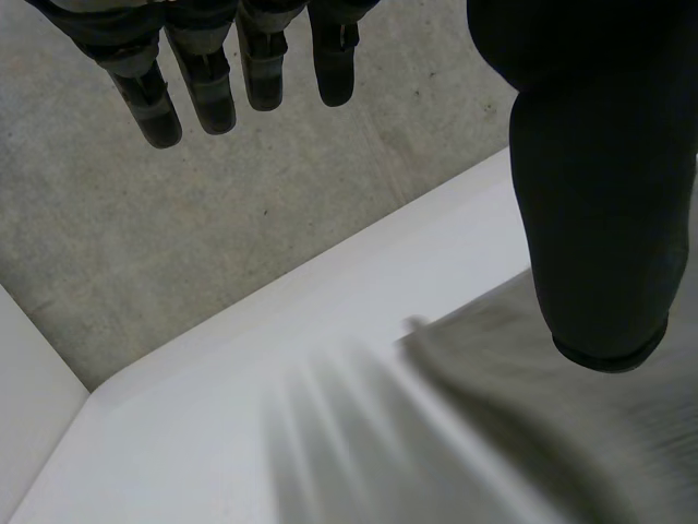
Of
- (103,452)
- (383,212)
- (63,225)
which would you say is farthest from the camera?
(383,212)

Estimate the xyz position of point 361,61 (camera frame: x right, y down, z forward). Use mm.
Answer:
(18, -317, 664)

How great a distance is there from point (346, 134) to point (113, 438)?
51.2cm

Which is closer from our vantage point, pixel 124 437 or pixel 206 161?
pixel 124 437

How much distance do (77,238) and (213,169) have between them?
211 mm

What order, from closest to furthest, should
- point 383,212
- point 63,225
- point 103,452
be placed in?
point 103,452
point 63,225
point 383,212

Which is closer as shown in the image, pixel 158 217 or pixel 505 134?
pixel 158 217

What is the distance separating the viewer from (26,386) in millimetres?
509

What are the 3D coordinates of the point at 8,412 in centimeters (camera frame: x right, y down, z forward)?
(-37.3, 16.0, 46.3)

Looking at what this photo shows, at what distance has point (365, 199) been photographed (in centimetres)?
70.7

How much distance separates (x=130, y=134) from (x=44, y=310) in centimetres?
27.8

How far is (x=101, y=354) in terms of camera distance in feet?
2.088

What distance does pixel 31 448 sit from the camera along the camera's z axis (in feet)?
1.506

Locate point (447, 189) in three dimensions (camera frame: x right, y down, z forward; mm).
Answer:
(158, -123, 693)

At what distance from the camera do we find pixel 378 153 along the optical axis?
698 millimetres

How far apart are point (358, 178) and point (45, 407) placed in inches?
20.80

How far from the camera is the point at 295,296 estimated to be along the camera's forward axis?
56.7 cm

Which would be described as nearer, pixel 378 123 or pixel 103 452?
pixel 103 452

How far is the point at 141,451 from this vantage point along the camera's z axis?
0.382 m

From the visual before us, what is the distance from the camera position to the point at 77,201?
0.590 m

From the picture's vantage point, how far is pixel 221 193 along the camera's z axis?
642 mm

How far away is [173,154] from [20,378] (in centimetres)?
34.4

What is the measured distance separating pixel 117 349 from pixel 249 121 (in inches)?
15.59
